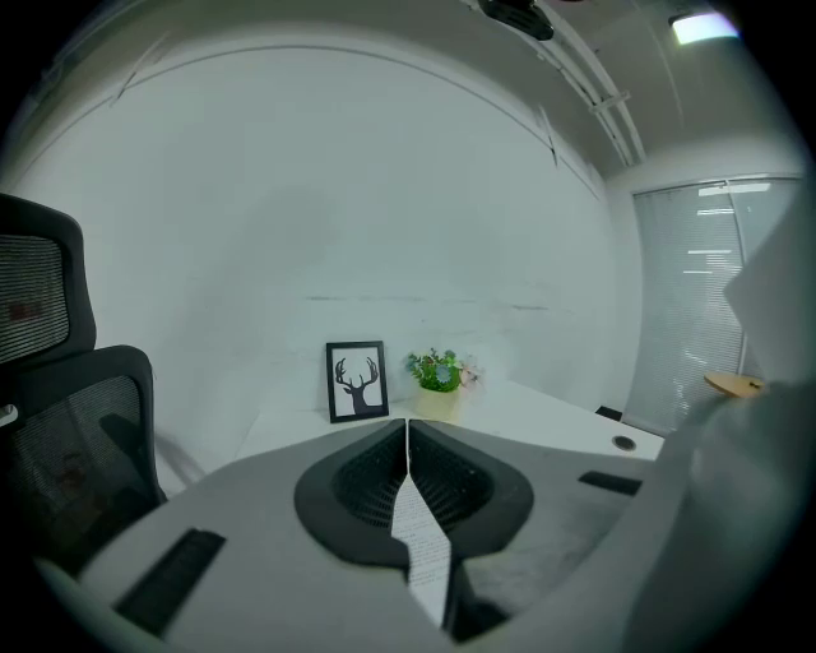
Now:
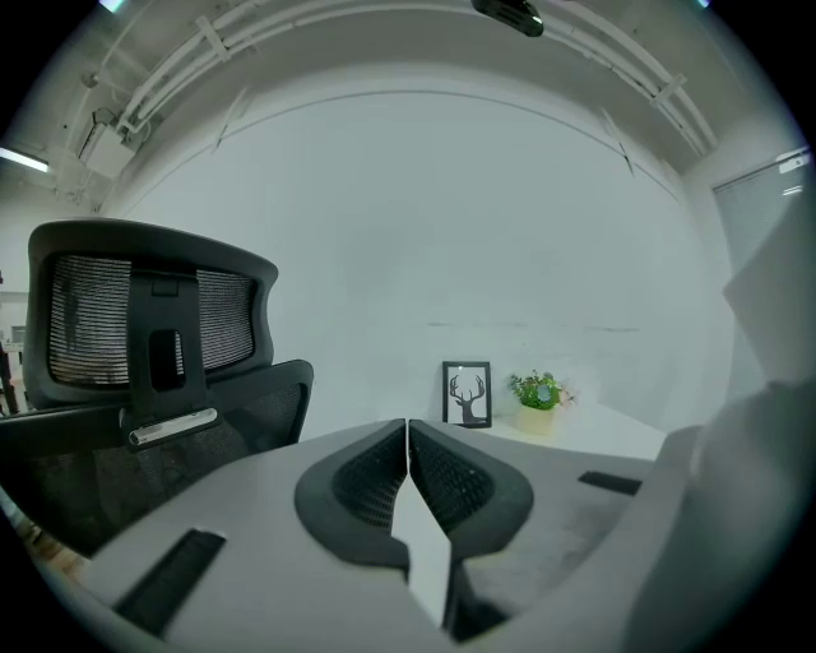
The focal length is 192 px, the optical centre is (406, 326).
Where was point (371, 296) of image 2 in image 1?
[239, 264]
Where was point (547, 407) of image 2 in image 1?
[448, 389]
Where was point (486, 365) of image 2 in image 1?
[378, 345]
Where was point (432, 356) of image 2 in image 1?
[315, 337]
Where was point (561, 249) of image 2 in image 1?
[469, 222]
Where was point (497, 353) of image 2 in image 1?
[392, 332]
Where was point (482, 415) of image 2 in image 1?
[377, 402]
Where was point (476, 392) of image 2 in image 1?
[367, 376]
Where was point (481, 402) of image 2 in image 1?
[374, 387]
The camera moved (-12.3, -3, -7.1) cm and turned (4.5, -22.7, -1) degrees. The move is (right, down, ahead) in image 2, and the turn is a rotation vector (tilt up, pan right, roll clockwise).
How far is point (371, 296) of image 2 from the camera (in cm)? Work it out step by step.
Same point in image 1: (239, 264)
Lens distortion: too large to triangulate
Estimated depth ~ 59.2 cm
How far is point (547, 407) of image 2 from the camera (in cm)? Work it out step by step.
Same point in image 1: (448, 389)
Lens distortion: too large to triangulate
Estimated depth ~ 44.8 cm
